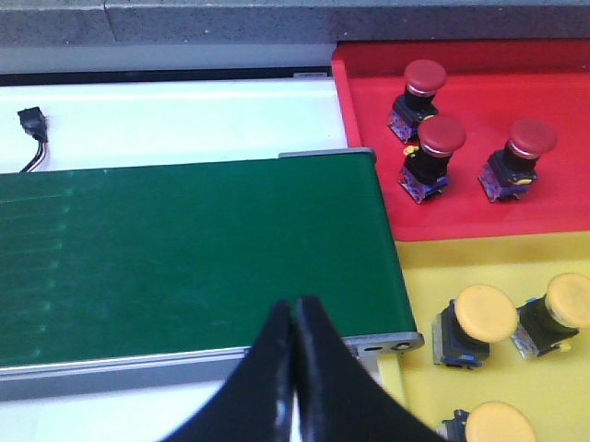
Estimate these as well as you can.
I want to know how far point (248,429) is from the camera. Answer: Approximately 63 mm.
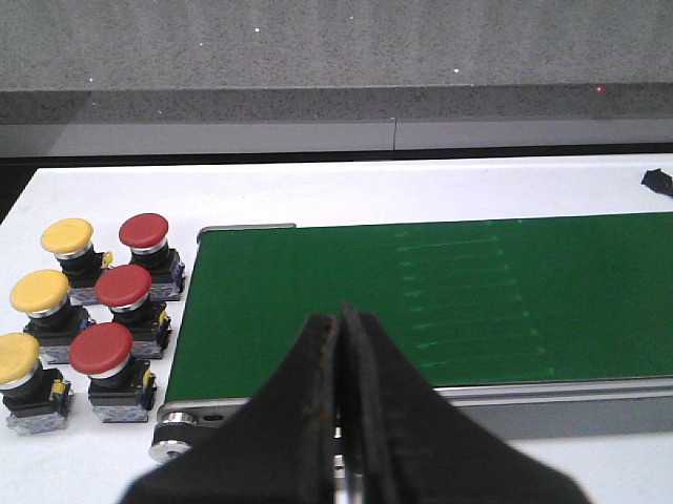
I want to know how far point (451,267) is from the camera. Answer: Approximately 385 mm.
